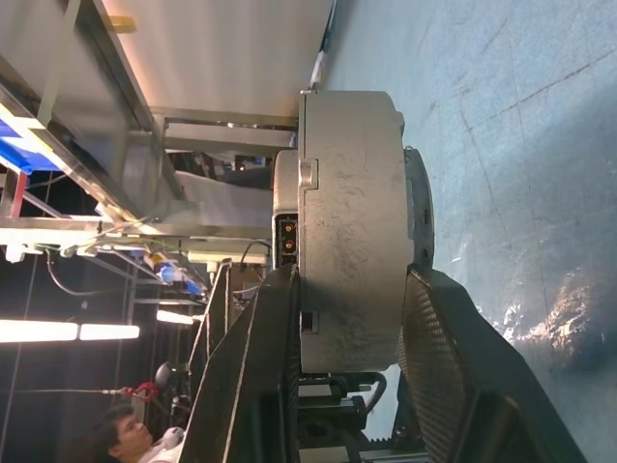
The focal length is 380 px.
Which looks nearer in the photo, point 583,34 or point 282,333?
point 282,333

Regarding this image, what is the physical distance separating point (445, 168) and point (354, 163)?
173 mm

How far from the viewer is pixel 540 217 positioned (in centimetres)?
16.2

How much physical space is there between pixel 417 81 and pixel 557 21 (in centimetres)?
14.7

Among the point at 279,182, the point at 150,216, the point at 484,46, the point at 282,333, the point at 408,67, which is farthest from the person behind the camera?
the point at 150,216

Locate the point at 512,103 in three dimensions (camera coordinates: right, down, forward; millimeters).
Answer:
(99, -62, 187)

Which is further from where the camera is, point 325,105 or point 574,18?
point 574,18

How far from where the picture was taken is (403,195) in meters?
0.090

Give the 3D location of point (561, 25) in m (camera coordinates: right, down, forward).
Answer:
(0.104, -0.085, 0.158)

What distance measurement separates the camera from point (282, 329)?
7.0 cm

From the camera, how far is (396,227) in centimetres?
8.9

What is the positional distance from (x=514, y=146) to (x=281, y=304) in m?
0.160

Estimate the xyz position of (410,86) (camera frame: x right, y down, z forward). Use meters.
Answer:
(0.084, -0.119, 0.316)

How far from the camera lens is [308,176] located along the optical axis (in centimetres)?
9.3

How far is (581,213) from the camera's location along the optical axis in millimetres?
141

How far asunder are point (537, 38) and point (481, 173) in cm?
6.7

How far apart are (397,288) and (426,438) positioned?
0.102 ft

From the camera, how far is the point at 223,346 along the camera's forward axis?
0.069 meters

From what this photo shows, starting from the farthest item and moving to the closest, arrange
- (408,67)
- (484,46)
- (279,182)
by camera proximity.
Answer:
(408,67), (484,46), (279,182)

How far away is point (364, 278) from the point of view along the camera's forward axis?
0.089 metres

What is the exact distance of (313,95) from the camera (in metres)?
0.107

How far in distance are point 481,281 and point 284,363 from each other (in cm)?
16.3

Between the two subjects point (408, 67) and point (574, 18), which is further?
point (408, 67)
